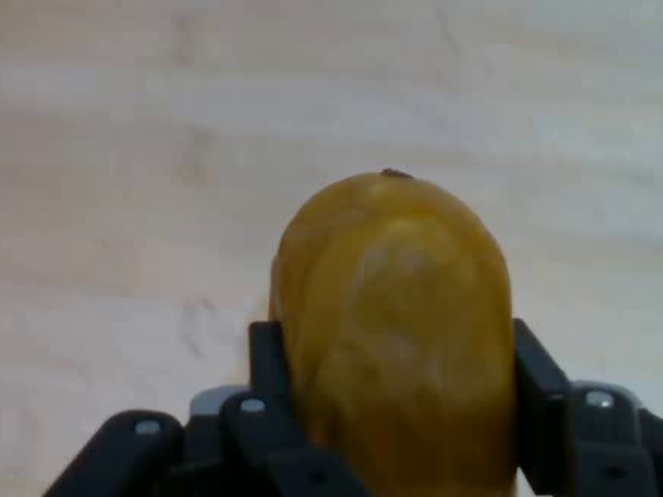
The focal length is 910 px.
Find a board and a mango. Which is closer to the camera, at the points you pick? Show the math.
Board: pixel (233, 77), depth ≈ 37.4 cm
Mango: pixel (394, 336), depth ≈ 15.3 cm
Comparison: 15.3 < 37.4
Closer to the camera: mango
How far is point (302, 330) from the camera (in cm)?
16.0
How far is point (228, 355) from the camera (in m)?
0.349
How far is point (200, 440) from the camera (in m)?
0.140
